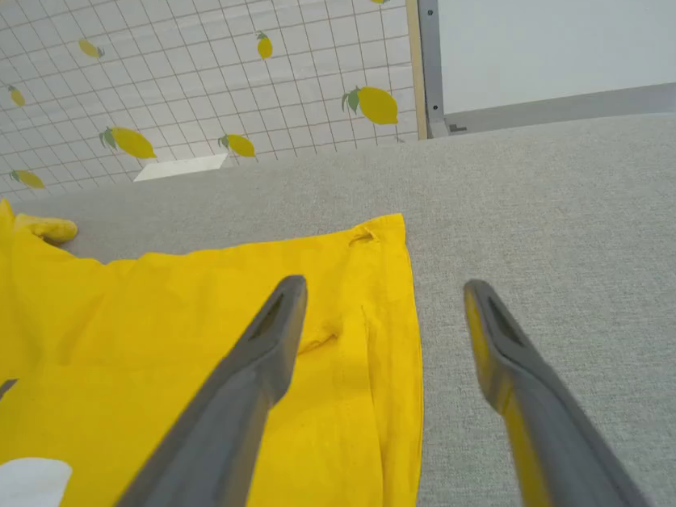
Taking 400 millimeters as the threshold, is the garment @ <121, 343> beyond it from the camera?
No
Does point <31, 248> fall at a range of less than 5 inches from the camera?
No
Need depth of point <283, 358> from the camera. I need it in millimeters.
Roughly 87 millimeters
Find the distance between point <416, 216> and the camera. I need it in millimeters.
Roughly 299 millimeters
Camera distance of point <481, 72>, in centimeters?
Roughly 95.1 centimeters
